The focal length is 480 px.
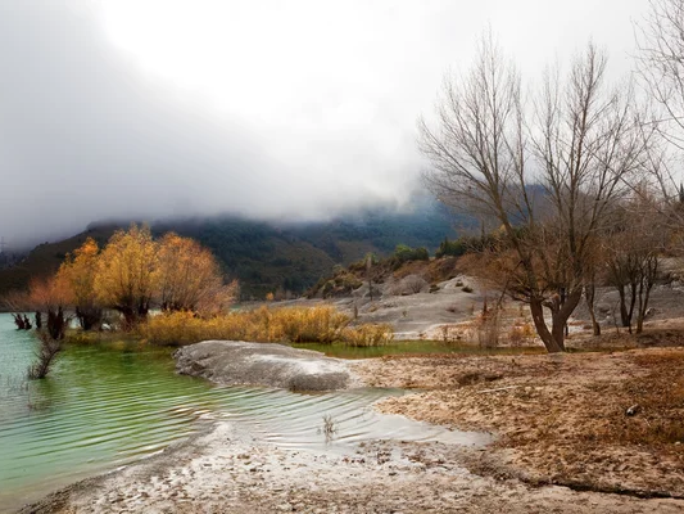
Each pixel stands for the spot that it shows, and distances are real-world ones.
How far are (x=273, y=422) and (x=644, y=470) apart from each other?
25.0 ft

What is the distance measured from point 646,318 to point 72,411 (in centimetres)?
3462

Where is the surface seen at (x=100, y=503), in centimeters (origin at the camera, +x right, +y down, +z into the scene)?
(-314, 321, 629)

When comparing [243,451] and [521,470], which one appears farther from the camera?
[243,451]

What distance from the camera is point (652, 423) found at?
746cm

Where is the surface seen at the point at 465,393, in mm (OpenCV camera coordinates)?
(3151, 3495, 12212)

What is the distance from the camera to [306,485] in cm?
659

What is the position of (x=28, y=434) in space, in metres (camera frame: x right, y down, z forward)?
(-7.11, 4.04, 10.97)

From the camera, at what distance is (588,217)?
18.5 metres

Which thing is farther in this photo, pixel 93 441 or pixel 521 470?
pixel 93 441

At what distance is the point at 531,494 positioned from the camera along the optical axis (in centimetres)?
557

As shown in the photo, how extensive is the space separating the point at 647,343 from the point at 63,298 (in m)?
50.6

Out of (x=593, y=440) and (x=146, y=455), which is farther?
(x=146, y=455)

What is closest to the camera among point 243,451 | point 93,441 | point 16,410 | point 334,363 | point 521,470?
point 521,470

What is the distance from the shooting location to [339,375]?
1627cm

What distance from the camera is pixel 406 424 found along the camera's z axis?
10140mm

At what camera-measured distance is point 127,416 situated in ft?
40.8

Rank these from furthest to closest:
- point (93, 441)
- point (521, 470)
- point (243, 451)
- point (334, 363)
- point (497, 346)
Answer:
point (497, 346)
point (334, 363)
point (93, 441)
point (243, 451)
point (521, 470)

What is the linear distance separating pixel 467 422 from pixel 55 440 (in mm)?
8765

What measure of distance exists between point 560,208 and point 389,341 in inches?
590

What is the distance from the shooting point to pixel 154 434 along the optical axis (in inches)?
411

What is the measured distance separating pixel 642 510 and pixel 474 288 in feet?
181

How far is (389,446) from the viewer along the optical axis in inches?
335
